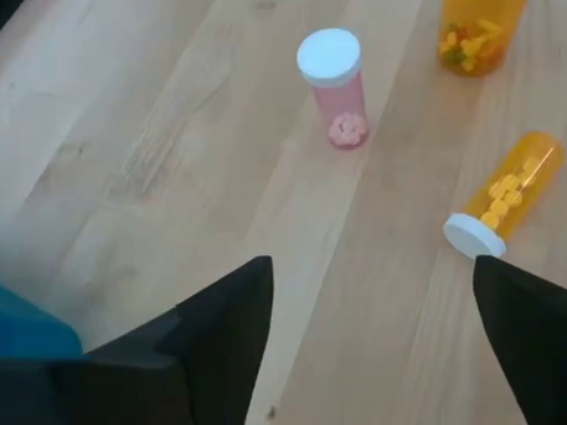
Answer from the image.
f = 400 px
If the gripper's shell got scuffed by the orange bottle @ (504, 202), which side, right or left in the camera's view, would the scuff most likely be on? -> right
Trading the positions of the small pink bottle @ (336, 88) and the orange bottle @ (504, 202), which of them, the small pink bottle @ (336, 88) or the orange bottle @ (504, 202), moves to the left? -> the orange bottle
